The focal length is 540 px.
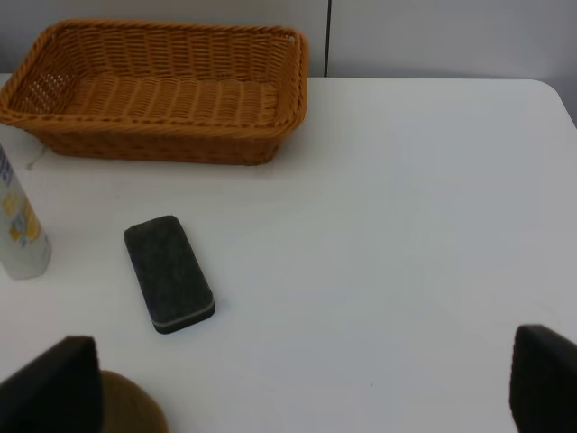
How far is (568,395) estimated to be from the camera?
9.6cm

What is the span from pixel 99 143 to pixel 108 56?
0.159 metres

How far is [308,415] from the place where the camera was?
1.264 ft

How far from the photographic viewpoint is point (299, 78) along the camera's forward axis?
1.839ft

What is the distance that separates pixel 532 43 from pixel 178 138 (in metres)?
0.440

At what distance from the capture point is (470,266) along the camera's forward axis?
1.572ft

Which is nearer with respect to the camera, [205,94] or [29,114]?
[29,114]

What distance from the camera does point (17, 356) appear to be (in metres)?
0.419

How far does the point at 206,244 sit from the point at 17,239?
0.153 m

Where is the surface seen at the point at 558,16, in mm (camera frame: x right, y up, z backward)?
(313, 234, -631)

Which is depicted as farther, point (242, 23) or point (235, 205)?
point (242, 23)

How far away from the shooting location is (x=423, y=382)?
402 millimetres

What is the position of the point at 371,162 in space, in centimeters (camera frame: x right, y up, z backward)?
(9.1, 6.1, -57.7)

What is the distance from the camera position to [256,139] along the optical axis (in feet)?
1.667

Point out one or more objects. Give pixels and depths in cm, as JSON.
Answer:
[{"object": "eraser", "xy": [169, 272], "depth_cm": 44.7}, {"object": "orange basket", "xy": [161, 143], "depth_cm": 53.4}]

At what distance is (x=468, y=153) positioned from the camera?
58.7 centimetres

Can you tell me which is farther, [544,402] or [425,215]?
[425,215]

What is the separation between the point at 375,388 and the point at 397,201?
202 millimetres
